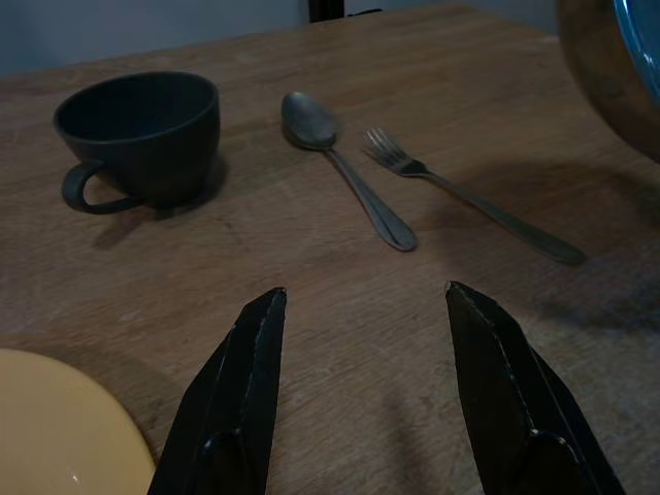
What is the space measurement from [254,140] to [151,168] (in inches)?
4.58

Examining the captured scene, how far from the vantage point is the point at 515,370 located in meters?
0.073

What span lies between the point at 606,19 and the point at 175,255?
221 millimetres

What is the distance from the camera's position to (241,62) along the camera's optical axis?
1.517 ft

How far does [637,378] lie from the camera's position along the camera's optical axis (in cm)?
17.6

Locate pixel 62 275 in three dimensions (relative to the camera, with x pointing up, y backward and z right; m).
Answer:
(-0.018, -0.232, -0.149)

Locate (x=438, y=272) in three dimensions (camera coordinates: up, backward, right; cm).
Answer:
(-1.5, -22.5, 5.8)

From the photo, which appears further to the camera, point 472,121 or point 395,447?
point 472,121

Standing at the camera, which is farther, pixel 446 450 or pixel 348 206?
pixel 348 206

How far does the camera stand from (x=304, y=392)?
0.178 m

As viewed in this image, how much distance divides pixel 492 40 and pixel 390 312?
0.430 m

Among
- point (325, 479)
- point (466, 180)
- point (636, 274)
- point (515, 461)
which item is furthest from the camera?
point (466, 180)

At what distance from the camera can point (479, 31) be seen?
51.9cm

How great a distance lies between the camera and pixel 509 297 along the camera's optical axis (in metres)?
0.211

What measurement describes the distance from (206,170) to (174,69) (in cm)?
24.8

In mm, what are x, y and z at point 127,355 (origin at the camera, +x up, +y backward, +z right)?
(-52, -194, -94)

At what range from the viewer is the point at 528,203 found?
0.873 ft

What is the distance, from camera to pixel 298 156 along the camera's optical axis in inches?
12.41

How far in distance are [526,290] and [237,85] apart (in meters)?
0.335

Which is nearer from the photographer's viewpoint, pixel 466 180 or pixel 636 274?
pixel 636 274

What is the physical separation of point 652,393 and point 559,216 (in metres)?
0.116

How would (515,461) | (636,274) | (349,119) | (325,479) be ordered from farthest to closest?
(349,119) > (636,274) > (325,479) > (515,461)

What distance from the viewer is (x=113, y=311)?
21.2 cm
